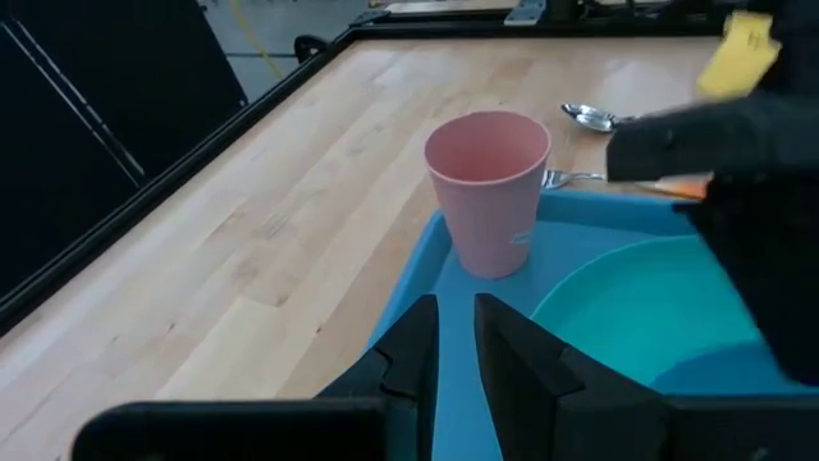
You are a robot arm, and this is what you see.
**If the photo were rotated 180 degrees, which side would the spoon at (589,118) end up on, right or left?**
left

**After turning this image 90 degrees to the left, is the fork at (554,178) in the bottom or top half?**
top

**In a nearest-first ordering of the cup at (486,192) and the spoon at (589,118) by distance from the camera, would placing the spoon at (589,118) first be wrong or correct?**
wrong

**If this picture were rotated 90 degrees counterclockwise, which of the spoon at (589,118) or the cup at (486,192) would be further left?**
the spoon

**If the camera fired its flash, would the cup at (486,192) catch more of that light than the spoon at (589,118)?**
yes

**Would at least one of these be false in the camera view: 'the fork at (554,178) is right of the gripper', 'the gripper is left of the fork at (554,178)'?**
no

